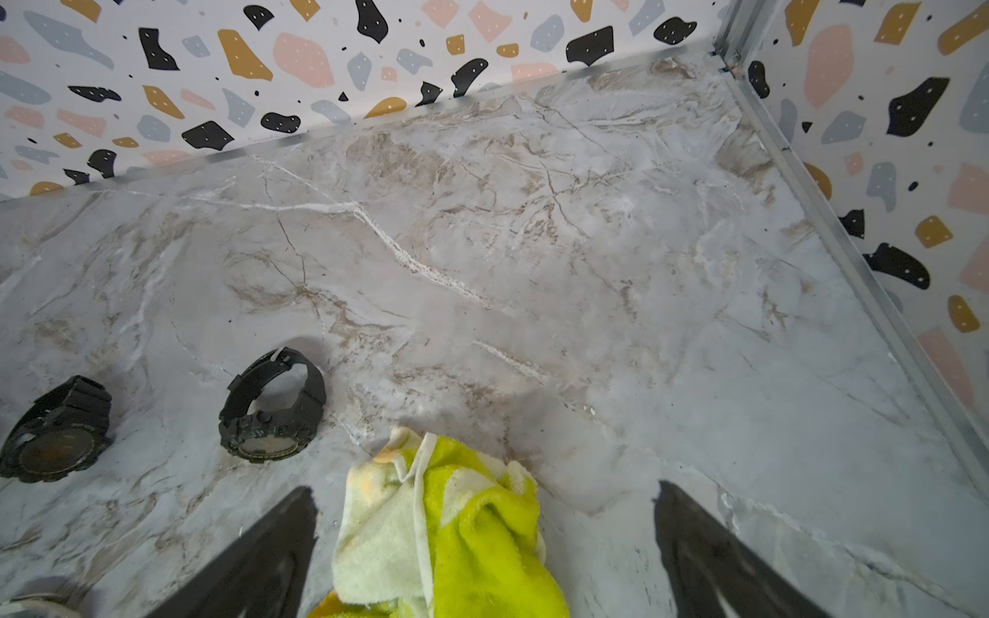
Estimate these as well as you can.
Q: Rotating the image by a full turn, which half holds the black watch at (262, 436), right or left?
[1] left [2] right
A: [1] left
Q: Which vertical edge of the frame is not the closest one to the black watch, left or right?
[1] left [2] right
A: [2] right
